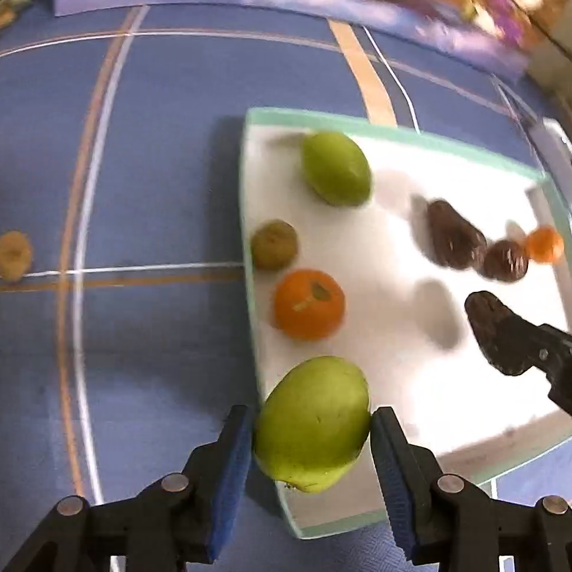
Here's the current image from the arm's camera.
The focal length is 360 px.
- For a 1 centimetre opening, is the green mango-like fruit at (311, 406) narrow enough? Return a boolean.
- false
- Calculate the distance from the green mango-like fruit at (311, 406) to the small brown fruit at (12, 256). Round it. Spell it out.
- seventeen centimetres
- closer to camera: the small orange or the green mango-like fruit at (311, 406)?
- the green mango-like fruit
